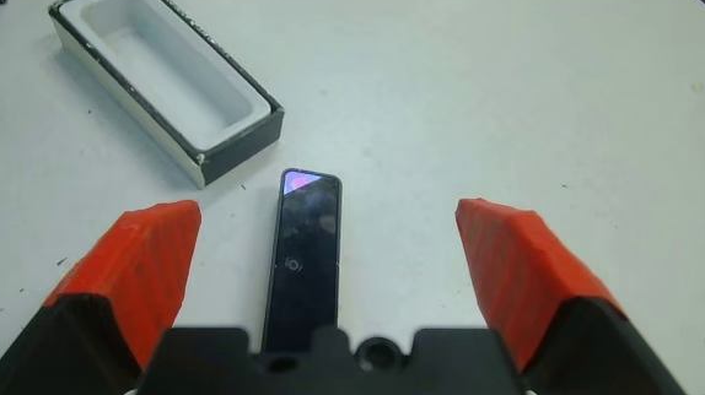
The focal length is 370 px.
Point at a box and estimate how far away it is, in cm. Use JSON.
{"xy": [123, 90], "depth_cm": 15.2}
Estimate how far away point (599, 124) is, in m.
0.243
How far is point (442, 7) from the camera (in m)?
0.252
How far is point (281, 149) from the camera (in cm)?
17.9
